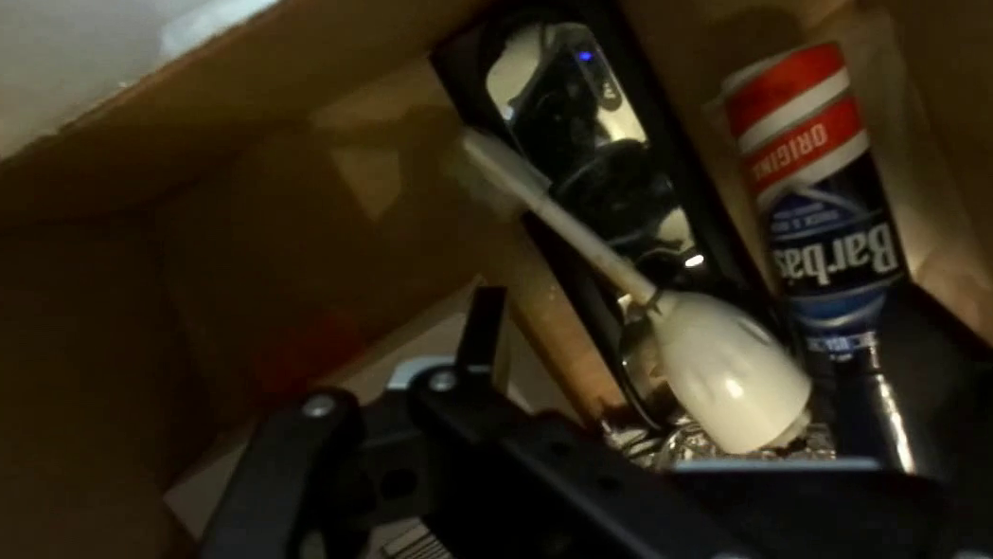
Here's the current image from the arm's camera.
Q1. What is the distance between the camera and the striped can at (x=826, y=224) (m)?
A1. 0.185 meters.

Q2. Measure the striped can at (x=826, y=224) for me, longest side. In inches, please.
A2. 3.4 inches.

